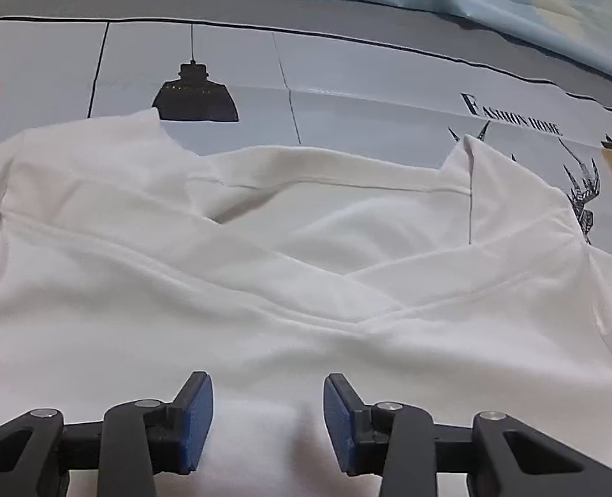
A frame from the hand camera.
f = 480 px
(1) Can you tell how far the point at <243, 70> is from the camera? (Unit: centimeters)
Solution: 32.7 cm
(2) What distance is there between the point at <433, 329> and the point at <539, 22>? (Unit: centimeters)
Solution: 53.9 cm
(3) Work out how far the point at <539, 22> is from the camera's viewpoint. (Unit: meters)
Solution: 0.556 m
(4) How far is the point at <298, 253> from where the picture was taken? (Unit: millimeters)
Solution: 256 mm
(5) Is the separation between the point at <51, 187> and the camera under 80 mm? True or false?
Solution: false
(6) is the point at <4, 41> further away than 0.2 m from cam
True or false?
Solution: true
